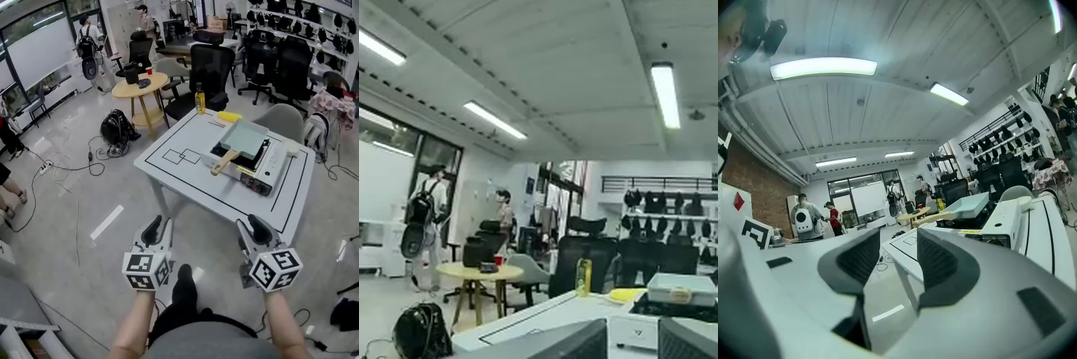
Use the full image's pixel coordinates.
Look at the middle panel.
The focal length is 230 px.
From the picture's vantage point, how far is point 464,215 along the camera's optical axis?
4.44m

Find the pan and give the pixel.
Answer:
[681,286]

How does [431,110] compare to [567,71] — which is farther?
[431,110]

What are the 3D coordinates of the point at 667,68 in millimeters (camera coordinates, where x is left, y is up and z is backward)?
(-1019, 1007, -1662)

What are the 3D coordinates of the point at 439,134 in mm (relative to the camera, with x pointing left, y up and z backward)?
(1875, 846, -4497)

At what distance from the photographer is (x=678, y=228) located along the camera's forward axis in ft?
8.85

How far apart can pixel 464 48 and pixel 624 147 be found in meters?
3.06

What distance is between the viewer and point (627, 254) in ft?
7.38

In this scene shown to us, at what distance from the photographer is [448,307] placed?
8.374 feet

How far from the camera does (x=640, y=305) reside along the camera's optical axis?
16.00 inches

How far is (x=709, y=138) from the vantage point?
10.066 ft

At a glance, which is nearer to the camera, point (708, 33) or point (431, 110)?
point (708, 33)

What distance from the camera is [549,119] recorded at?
3.77 m

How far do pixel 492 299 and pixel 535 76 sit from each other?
2914 millimetres

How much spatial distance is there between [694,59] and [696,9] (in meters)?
0.60

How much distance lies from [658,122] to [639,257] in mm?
1903

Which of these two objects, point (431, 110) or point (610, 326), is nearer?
point (610, 326)

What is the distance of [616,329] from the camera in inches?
15.14
